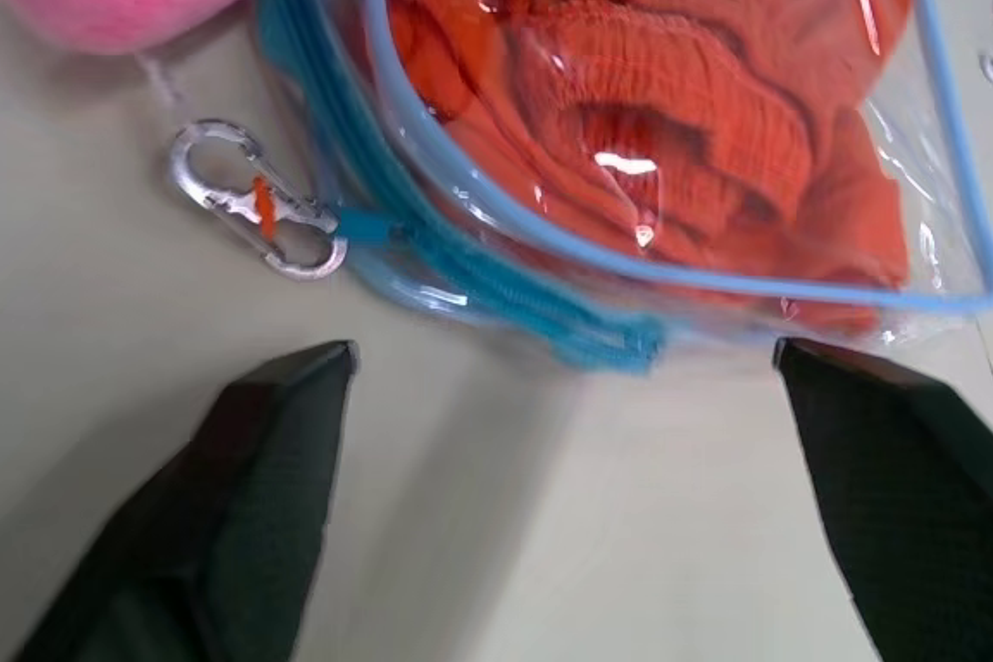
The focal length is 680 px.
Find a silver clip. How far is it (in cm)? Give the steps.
Pixel: (242, 209)
Edge pixels: (183, 130), (329, 273)
Size in the image = √((329 - 183)² + (273 - 130)²) = 204 px
Real size ≈ 3.7 cm
Depth = focal length · real size / size in the image = 680 · 3.7 / 204 = 12.3 cm
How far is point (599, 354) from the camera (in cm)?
15.2
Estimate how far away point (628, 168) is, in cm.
13.6
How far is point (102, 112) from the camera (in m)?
0.12
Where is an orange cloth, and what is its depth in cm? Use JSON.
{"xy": [652, 61], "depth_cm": 13.2}
